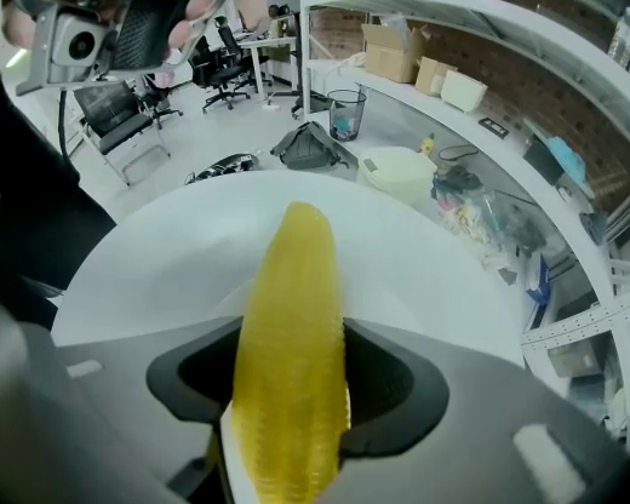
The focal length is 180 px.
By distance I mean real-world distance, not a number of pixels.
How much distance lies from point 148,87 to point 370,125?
2.51m

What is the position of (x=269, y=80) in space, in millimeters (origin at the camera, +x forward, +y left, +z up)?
(2088, 664, 2690)

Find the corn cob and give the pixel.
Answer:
(291, 324)

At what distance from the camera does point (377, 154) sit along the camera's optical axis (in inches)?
24.61

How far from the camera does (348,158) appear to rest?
3.789ft

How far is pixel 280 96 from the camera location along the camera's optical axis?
1.69 m

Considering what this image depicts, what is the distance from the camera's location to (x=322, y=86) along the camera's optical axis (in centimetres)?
158.8

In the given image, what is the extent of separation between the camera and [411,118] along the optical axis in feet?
3.53

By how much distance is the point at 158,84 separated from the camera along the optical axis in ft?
3.65

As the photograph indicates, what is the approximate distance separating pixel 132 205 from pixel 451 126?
194.3 cm

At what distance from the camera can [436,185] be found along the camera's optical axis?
32.41 inches

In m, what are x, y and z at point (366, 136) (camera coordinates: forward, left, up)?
(1.061, -0.360, 0.758)

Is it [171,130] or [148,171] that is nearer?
[148,171]

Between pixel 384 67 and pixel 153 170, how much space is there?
1852mm

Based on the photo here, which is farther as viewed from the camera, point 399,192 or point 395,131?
point 395,131

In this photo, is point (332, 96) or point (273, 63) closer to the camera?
point (332, 96)

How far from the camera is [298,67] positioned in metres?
1.55

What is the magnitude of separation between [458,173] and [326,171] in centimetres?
81.0
